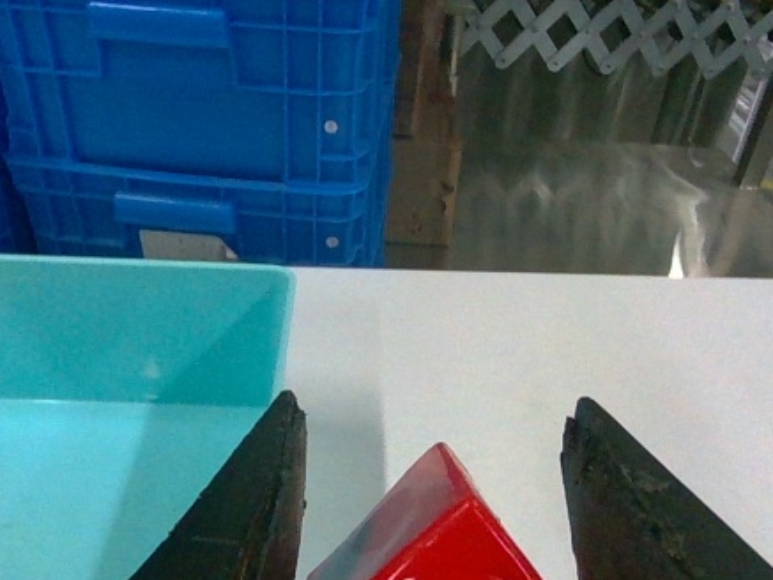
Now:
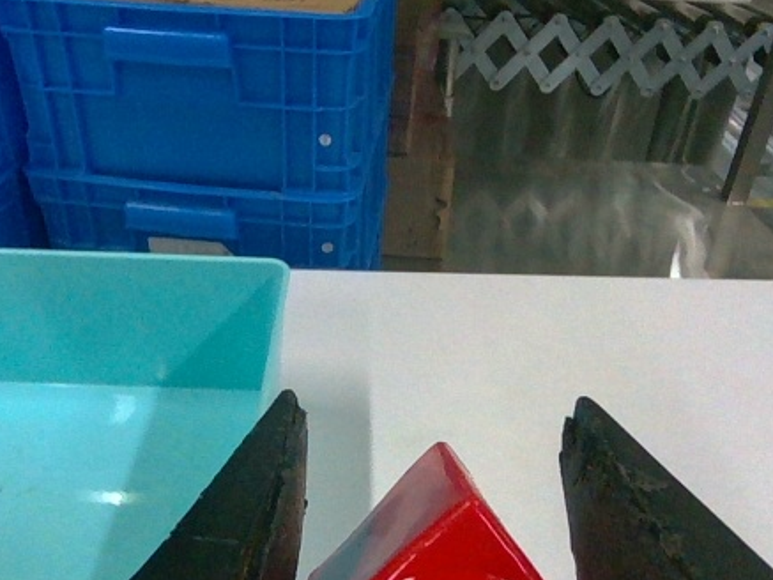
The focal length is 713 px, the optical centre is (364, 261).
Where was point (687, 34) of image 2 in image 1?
[700, 11]
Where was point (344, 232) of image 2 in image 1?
[350, 226]
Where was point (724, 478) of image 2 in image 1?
[768, 505]
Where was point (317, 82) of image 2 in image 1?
[322, 64]
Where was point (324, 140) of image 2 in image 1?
[330, 127]
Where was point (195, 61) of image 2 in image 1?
[189, 40]
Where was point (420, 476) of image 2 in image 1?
on the gripper
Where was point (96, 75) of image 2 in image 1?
[81, 54]
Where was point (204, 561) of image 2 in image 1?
on the gripper
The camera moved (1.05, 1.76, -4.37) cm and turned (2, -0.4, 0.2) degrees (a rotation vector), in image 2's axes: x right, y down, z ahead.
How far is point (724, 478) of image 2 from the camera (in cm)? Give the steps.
Same point in image 1: (768, 505)
Lens distortion: small
With the camera's turn undone = (768, 505) rotated by (-2, 0.4, -0.2) degrees = (781, 533)
Disparity in x = 781 - 724 = 57 px
Pixels from centre = 781 - 364 = 417 px
Depth = (focal length * move right - pixels from centre * move ahead) / disparity = (713 * 1.05 - 417 * (-4.37)) / 57 = (748.65 - (-1822.29)) / 57 = 2570.94 / 57 = 45.1 cm
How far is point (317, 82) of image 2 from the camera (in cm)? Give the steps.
Same point in image 1: (322, 64)
Lens distortion: small
With the camera's turn undone = (322, 64) rotated by (-2, 0.4, -0.2) degrees = (327, 91)
Disparity in x = 327 - 317 = 10 px
Pixels from centre = 327 - 364 = -37 px
Depth = (focal length * move right - pixels from centre * move ahead) / disparity = (713 * 1.05 - (-37) * (-4.37)) / 10 = (748.65 - 161.69) / 10 = 586.96 / 10 = 58.7 cm
